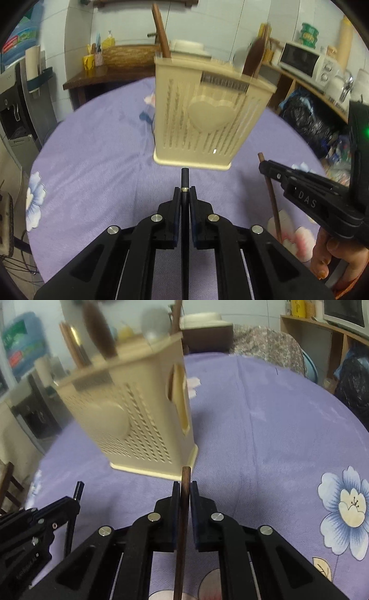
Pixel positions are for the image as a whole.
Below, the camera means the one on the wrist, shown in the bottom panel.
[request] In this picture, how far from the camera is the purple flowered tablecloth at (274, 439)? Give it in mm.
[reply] 210 millimetres
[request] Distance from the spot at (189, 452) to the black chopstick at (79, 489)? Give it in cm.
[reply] 13.6 centimetres
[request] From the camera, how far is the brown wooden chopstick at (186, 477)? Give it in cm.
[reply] 12.9 centimetres
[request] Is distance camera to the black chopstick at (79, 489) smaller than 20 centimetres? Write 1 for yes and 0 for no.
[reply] 1
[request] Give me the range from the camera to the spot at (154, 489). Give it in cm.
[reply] 19.7 centimetres
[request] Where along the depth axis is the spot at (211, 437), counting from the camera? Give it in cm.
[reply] 23.6 centimetres
